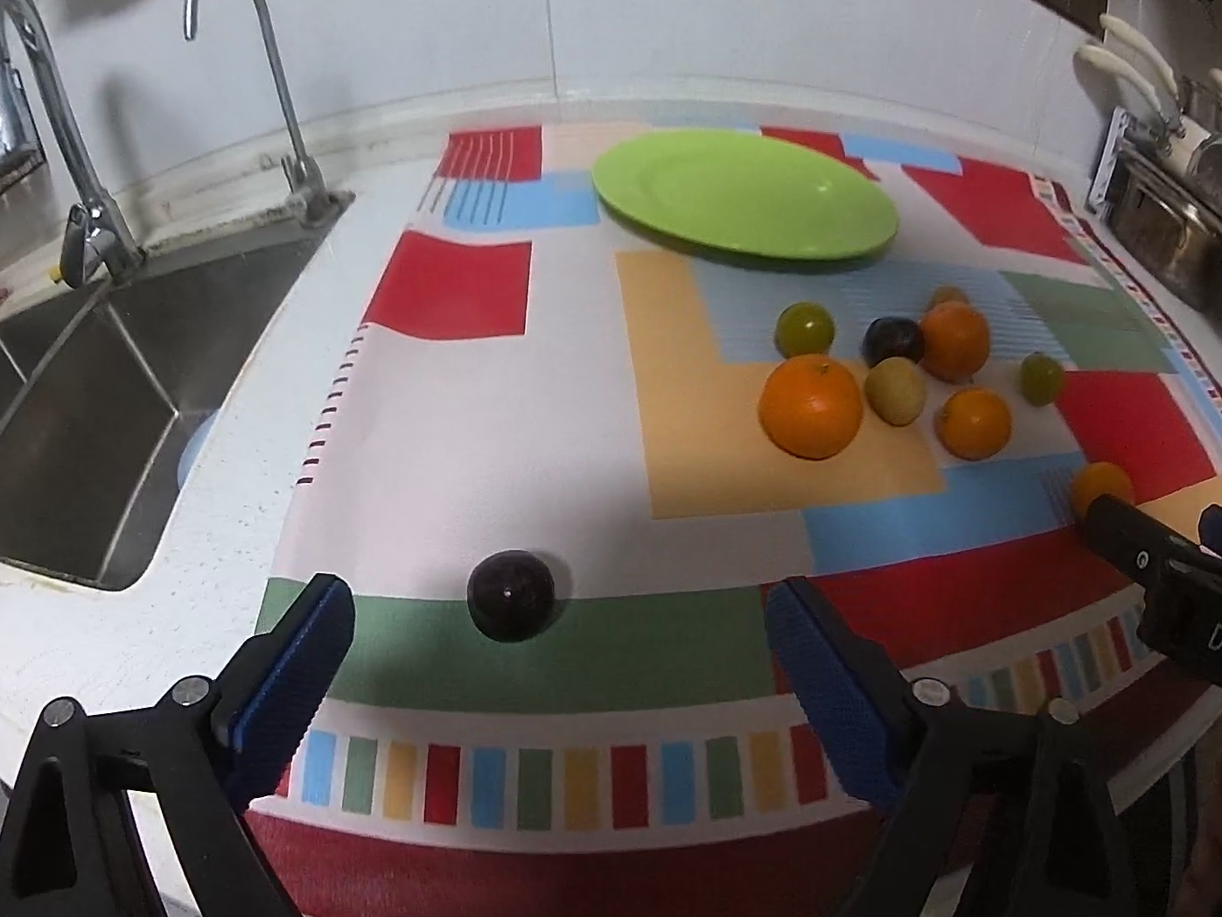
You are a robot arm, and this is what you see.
the dark fruit seen at (513, 585) aperture needed ... 2.5 cm.
true distance the dark fruit seen at (513, 585) to the orange fruit seen at (810, 400) ... 12.1 cm.
range to the dark fruit seen at (513, 585) ... 14.8 cm.
distance camera to the orange fruit seen at (810, 400) ... 17.9 cm.
